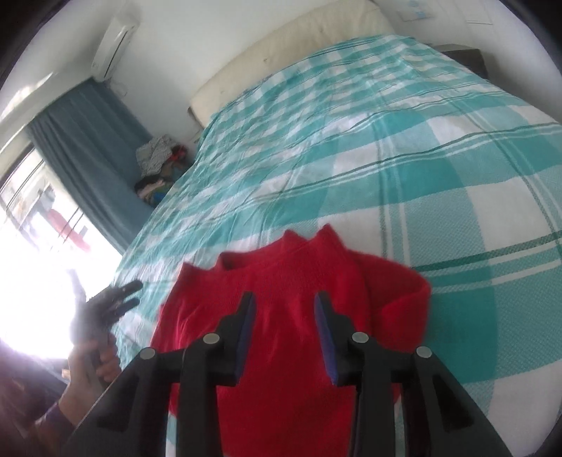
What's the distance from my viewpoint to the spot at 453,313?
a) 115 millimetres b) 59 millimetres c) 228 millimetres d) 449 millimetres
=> a
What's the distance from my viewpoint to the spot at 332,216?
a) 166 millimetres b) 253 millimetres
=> b
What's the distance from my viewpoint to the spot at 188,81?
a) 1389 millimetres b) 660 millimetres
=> a
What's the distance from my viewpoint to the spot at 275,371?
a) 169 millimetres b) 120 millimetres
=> a
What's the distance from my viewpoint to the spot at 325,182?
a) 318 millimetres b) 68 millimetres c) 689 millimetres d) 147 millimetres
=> a
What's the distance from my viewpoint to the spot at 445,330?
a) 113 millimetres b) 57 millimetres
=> a
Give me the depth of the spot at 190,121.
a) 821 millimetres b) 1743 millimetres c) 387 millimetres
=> b
